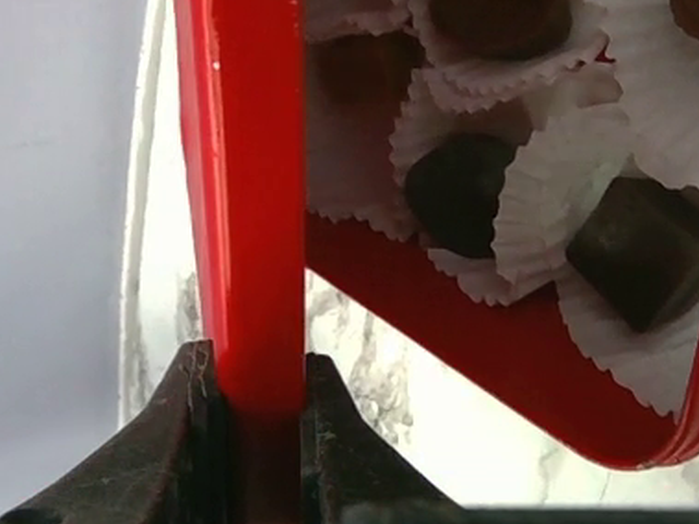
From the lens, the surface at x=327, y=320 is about 13.7 in away.
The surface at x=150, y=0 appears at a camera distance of 17.4 in.
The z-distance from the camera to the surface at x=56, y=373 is 25.5 in.
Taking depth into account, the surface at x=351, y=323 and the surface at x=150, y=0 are 9.2 in apart.
